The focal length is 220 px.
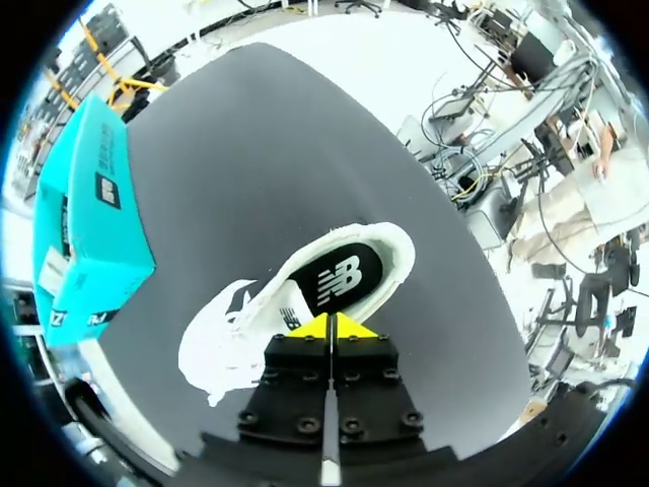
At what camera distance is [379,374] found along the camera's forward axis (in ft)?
0.236

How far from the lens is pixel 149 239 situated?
0.781 feet

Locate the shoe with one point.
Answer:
(304, 294)

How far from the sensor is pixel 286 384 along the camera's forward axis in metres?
0.065

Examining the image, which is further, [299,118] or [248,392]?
[299,118]

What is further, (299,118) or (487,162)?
(487,162)

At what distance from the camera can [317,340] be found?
0.089m

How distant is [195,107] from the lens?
0.287 m

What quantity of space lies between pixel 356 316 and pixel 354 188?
0.546 feet

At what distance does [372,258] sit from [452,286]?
159 mm

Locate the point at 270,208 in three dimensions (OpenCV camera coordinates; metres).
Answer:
(-0.078, -0.036, 0.263)

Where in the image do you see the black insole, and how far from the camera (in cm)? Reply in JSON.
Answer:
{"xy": [341, 279], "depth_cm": 20.9}

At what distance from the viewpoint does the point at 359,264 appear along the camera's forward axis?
8.04 inches

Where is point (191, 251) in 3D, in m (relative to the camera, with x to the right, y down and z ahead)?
(-0.190, 0.020, 0.243)

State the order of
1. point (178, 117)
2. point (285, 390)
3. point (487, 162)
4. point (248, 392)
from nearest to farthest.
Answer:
point (285, 390) → point (248, 392) → point (178, 117) → point (487, 162)

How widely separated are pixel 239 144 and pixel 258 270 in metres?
0.187

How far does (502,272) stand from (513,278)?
159 mm

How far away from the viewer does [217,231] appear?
0.251 metres

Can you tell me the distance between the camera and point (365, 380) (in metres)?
0.069
